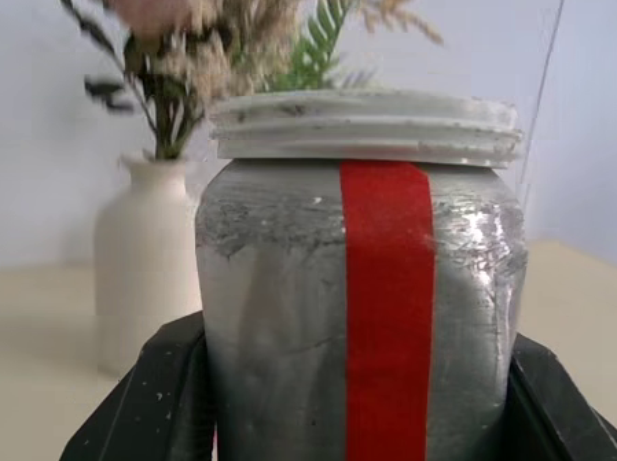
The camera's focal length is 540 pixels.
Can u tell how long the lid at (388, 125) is 4.1cm.
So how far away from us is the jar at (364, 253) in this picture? 6.2cm.
